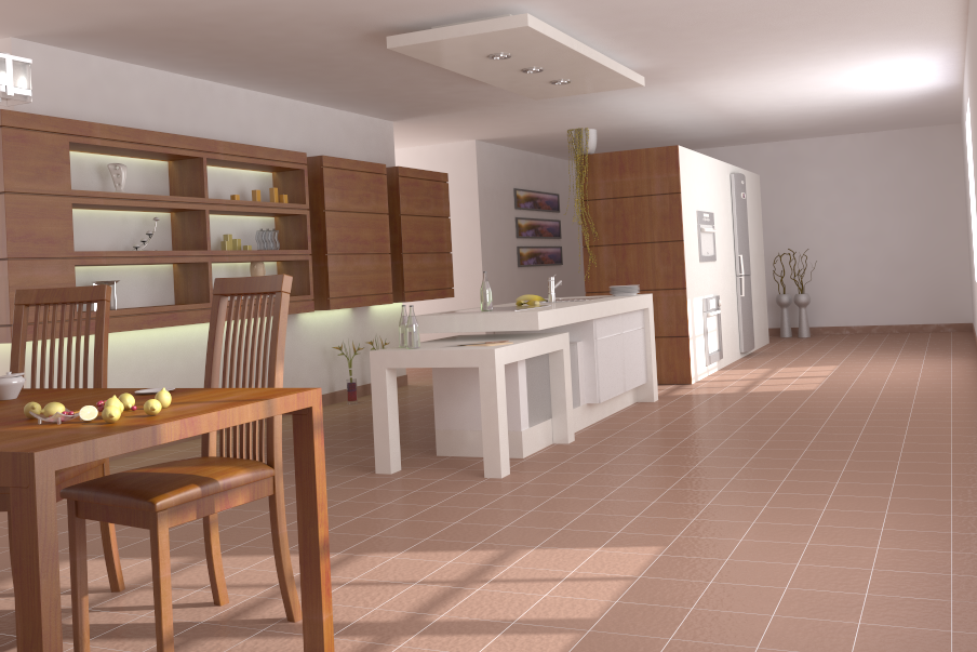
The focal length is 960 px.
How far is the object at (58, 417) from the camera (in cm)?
222.4
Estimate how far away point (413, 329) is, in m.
5.054
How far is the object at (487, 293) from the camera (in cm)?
560.0
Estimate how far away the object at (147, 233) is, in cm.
595.5
